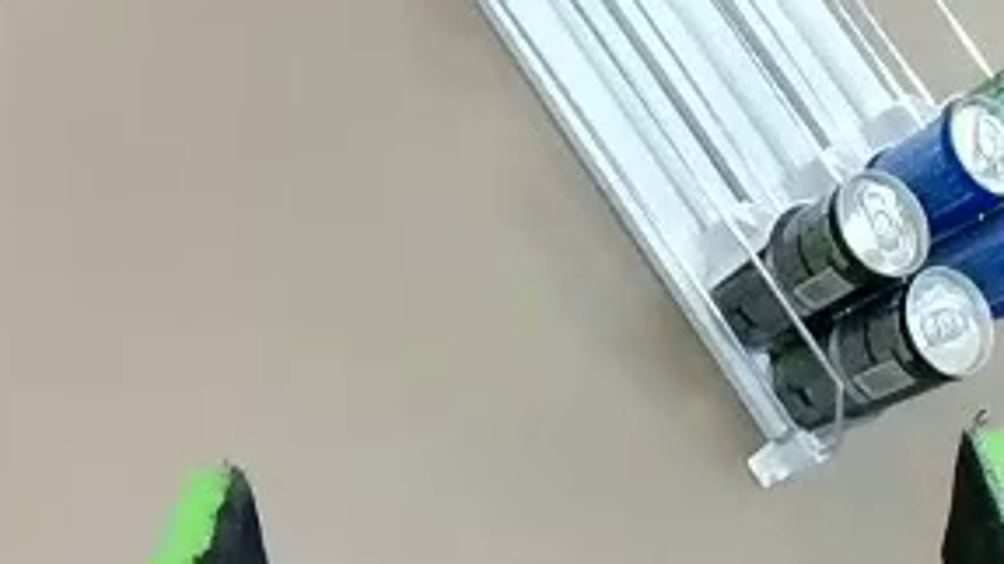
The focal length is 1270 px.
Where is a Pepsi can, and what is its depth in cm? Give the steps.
Position in the image: (970, 162)
Edge pixels: (931, 124), (994, 209)
Apparent size = √((994 − 931)² + (209 − 124)²) = 106 px
Actual size ≈ 5.1 cm
Depth = focal length × actual size / apparent size = 1270 × 5.1 / 106 = 61.1 cm
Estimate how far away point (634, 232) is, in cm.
64.6
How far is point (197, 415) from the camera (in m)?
0.53
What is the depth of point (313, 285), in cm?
57.2
